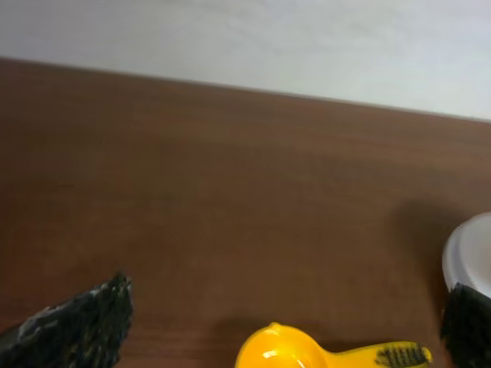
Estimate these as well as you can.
<question>The scale at (472, 269) would linger in the frame longest under a pan in which direction, left or right?
[A] left
[B] right</question>
<answer>B</answer>
<question>If I flick the scale at (472, 269) sideways toward whichever left-or-right border of the image is farthest, does it go right or left?
[A] left
[B] right</question>
<answer>A</answer>
